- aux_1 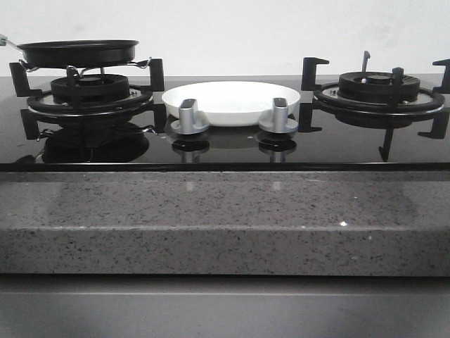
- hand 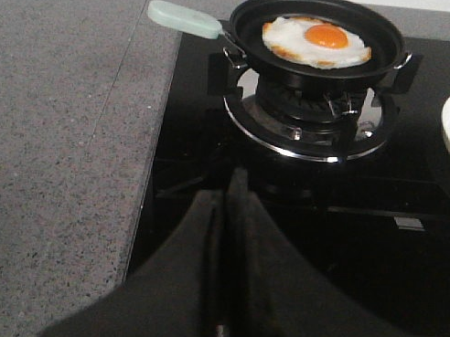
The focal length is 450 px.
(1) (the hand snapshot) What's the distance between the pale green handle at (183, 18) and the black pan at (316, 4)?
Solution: About 0.178 meters apart.
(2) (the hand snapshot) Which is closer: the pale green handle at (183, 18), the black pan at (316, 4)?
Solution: The pale green handle.
